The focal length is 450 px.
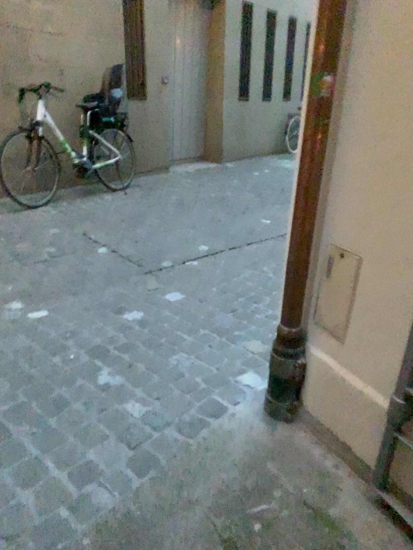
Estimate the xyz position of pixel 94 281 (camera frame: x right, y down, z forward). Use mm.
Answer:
(-689, 77, 2791)

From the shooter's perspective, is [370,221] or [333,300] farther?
[333,300]

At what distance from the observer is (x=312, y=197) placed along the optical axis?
1.39 meters

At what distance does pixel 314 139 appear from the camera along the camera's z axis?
1312mm

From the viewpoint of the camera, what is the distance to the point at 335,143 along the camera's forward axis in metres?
1.36

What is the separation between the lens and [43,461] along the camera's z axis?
4.68 ft

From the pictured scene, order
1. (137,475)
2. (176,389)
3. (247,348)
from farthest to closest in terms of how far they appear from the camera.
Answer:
(247,348) > (176,389) > (137,475)

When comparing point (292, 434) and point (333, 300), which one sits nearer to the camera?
point (333, 300)

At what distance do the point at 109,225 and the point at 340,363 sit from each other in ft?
8.89

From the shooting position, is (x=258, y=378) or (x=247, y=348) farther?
(x=247, y=348)

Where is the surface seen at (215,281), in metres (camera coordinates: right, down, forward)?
(0.06, 0.08, 2.88)

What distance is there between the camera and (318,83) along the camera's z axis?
4.12ft

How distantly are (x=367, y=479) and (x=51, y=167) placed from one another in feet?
13.9

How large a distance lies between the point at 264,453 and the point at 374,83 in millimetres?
1188

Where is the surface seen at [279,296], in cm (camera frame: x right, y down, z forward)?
(43, 16, 260)

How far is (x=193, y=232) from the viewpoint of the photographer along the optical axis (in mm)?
3834

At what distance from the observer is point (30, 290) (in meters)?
2.62

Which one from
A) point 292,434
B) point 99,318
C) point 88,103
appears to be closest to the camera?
point 292,434

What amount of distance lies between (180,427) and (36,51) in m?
4.10

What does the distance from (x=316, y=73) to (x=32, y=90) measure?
152 inches

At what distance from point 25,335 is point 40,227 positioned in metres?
1.65

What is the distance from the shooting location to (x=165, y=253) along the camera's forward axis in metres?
3.32

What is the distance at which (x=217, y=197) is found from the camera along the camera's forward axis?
4957 mm
